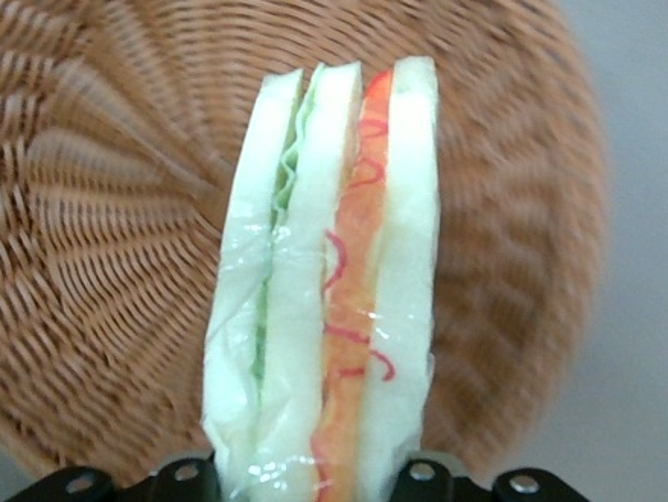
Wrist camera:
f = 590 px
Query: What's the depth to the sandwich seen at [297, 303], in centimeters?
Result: ~12.9 cm
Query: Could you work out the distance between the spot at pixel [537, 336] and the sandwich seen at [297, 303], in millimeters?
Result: ~134 mm
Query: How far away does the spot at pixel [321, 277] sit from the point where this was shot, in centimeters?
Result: ~13.1 cm
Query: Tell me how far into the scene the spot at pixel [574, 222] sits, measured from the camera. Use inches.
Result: ~8.3 in
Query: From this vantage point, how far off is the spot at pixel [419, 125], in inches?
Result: ~5.8 in
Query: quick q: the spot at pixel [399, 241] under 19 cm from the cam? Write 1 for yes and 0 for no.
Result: 1
